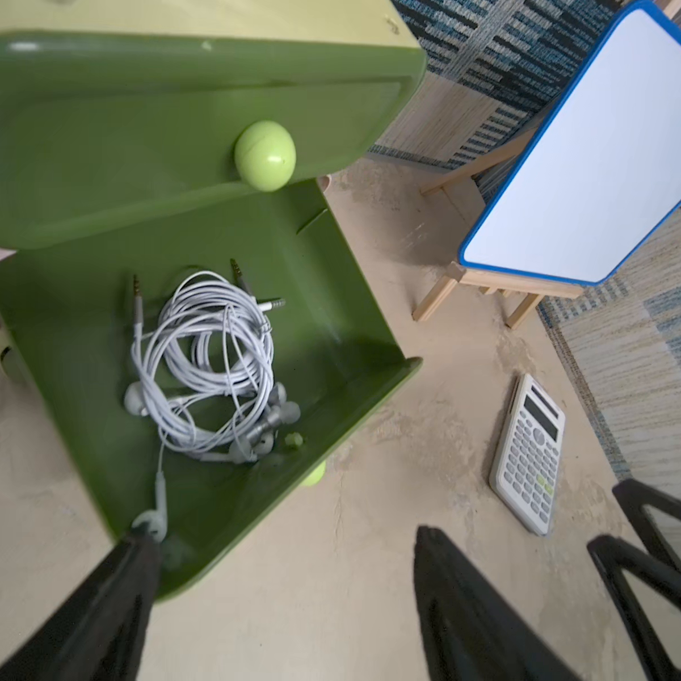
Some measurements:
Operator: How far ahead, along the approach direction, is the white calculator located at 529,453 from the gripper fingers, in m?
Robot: 0.259m.
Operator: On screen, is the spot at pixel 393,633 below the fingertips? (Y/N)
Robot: Y.
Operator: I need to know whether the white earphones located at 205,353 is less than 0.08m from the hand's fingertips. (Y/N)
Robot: N.
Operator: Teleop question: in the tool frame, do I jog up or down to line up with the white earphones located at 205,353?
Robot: Down.
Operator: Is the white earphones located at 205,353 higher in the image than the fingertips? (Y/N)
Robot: Y.
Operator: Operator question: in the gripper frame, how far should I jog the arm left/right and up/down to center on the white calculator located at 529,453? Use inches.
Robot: Right by 10.6in, down by 8.6in.
